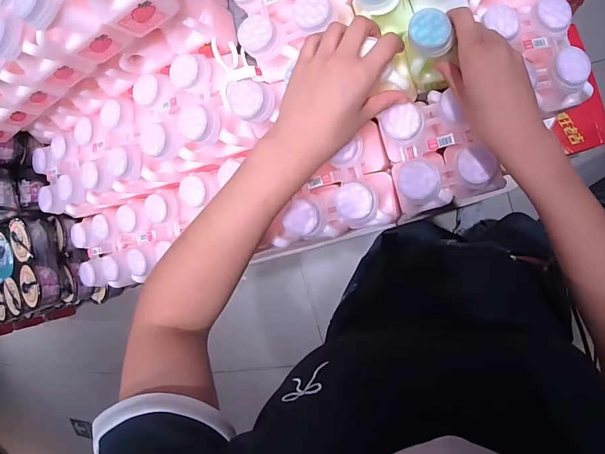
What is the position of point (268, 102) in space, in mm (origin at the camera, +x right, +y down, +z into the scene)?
(-33, -118, 380)

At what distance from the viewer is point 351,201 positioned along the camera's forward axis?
0.396m

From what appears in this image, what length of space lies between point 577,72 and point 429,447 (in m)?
0.343

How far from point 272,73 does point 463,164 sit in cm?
22.5

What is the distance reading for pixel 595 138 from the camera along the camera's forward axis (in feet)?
2.700

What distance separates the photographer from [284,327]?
1.558 meters

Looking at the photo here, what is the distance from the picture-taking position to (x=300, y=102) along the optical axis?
0.323 meters

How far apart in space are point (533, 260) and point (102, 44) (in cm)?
52.4

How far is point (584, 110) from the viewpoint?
813mm

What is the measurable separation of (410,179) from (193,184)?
0.245m

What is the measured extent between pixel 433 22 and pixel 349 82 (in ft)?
0.305

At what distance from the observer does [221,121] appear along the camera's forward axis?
0.418 meters

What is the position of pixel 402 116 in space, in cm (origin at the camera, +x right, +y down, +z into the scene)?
(9.4, -10.3, 37.0)

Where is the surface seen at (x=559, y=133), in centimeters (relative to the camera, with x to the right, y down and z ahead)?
(61.9, -21.1, 83.6)

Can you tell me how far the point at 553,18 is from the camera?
0.992 feet

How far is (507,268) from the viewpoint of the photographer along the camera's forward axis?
16.02 inches

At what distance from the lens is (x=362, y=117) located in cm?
33.9
